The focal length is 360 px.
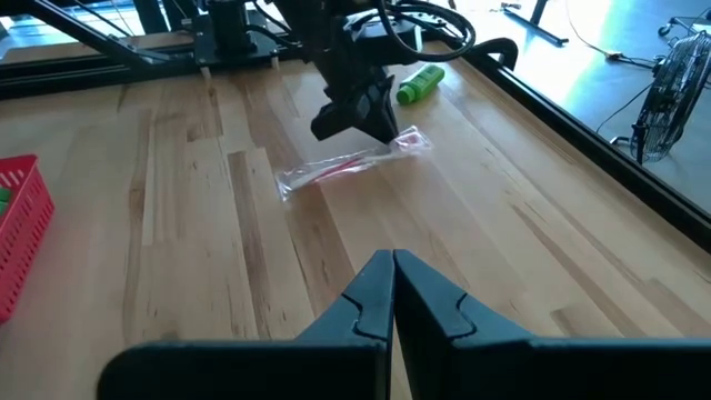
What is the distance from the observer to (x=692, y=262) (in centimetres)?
32.9

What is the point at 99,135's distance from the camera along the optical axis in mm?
442

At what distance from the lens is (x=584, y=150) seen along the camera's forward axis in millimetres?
437

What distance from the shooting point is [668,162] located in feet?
5.911

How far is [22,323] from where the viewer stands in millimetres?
273

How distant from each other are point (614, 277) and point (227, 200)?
373 mm

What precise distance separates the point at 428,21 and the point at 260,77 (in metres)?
0.336

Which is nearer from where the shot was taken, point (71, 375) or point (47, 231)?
point (71, 375)

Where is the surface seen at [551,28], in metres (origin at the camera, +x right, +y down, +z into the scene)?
(1.566, -1.421, 2.959)

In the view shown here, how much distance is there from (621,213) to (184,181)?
0.463 meters

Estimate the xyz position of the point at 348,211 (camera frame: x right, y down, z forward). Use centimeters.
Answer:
(-1.4, 1.2, 36.4)

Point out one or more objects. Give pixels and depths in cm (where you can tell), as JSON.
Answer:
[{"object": "clear-wrapped toothbrush", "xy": [352, 166]}, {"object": "green bottle", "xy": [421, 80], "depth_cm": 51.0}, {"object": "red basket", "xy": [20, 227], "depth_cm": 29.3}]

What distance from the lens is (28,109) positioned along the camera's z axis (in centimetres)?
47.9

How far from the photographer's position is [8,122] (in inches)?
17.93

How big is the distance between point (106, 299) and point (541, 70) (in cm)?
280.8

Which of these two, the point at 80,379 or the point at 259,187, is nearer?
the point at 80,379

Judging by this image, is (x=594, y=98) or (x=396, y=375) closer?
(x=396, y=375)

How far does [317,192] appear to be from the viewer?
0.382 meters
